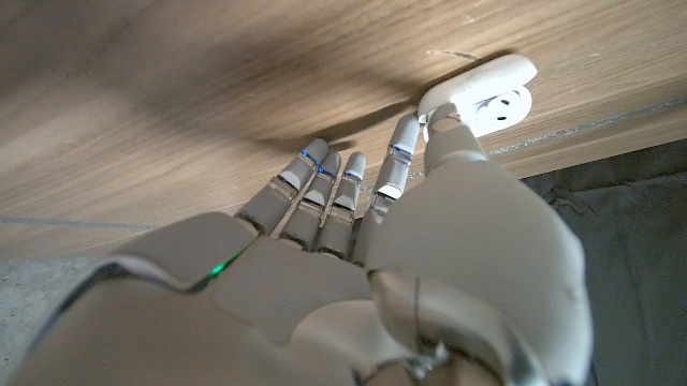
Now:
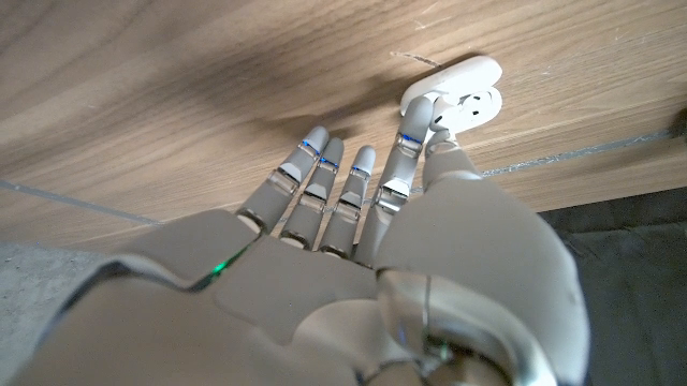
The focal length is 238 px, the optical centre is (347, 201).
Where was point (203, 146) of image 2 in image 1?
[204, 161]
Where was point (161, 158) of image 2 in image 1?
[157, 177]
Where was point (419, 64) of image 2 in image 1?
[455, 61]
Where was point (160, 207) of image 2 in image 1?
[159, 215]
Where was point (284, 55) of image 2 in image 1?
[301, 66]
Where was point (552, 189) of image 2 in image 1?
[561, 154]
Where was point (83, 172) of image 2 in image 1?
[69, 198]
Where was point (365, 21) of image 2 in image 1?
[403, 21]
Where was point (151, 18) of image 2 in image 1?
[132, 43]
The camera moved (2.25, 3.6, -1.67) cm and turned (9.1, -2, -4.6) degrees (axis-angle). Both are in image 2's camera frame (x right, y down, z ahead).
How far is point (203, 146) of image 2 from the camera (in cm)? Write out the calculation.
In image 1: (204, 161)
Lens distortion: small
With the camera's turn undone = (204, 161) rotated by (-9.1, 2, 4.6) degrees = (219, 189)
Disparity in y = 189 - 146 = 43 px
Pixels from centre = 189 - 201 = -12 px
Depth = (focal length × move down - pixels from centre × move ahead) / disparity = (238 × 3.6 - (-12) × (-1.67)) / 43 = (856.8 - 20.04) / 43 = 836.76 / 43 = 19.5 cm
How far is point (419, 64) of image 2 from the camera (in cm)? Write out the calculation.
In image 1: (455, 61)
Lens distortion: small, but non-square pixels can throw off triangulation
Depth by eye ≈ 15.0 cm
